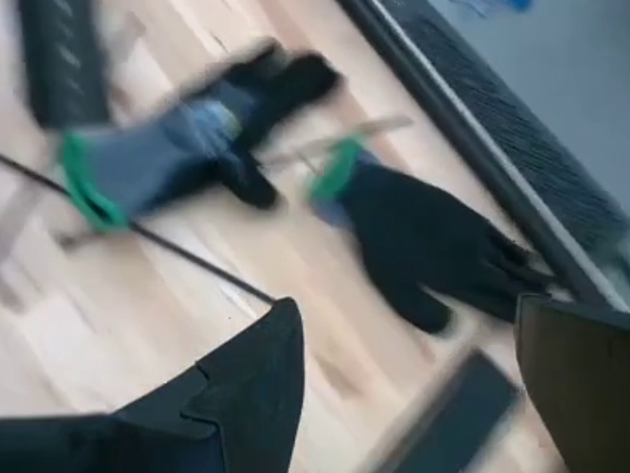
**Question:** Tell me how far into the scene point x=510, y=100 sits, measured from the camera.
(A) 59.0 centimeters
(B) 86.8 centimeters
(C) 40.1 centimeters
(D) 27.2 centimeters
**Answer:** (B) 86.8 centimeters

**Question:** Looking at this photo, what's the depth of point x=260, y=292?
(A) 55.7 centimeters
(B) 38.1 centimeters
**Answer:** (B) 38.1 centimeters

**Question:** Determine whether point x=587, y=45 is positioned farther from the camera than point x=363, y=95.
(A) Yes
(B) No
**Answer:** (A) Yes

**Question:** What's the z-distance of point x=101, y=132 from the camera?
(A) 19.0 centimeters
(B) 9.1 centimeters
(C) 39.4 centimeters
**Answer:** (C) 39.4 centimeters

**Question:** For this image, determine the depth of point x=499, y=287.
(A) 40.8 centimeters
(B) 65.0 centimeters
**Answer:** (A) 40.8 centimeters

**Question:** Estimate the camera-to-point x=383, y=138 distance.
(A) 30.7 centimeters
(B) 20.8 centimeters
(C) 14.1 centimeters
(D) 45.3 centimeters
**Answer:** (D) 45.3 centimeters

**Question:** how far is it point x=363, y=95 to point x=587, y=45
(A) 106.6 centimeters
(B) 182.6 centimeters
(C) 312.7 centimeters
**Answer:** (B) 182.6 centimeters

